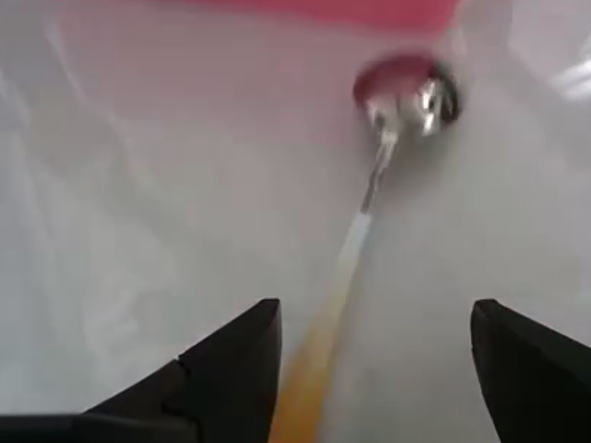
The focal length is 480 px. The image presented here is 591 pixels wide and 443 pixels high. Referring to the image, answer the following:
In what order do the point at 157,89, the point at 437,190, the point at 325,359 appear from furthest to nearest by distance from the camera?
the point at 157,89 > the point at 437,190 > the point at 325,359

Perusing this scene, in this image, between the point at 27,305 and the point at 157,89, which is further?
the point at 157,89

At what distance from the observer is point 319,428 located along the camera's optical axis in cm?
11.1

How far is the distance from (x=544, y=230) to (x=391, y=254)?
46mm

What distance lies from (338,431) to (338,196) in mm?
65

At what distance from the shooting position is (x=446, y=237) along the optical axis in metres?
0.134

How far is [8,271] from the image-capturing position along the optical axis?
136mm

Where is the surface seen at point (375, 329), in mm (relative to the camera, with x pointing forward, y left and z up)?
(122, -21, -28)

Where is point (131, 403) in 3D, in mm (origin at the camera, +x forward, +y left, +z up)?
(62, 21, -23)

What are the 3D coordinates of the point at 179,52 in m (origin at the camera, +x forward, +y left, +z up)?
(0.173, 0.040, 0.059)

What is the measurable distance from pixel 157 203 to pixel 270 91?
54 mm

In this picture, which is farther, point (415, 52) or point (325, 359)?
point (415, 52)

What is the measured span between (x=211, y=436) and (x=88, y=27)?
0.547 ft

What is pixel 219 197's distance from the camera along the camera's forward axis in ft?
0.473

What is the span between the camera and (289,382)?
0.116 meters

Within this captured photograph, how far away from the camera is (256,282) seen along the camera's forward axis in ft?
0.429

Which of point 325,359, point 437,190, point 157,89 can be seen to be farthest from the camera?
point 157,89

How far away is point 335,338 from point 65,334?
69 mm

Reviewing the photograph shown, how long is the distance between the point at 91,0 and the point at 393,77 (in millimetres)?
119

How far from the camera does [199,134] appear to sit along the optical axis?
0.156 m

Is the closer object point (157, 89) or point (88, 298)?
point (88, 298)

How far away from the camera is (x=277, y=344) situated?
9.8 centimetres

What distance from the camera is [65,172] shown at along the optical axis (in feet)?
0.496
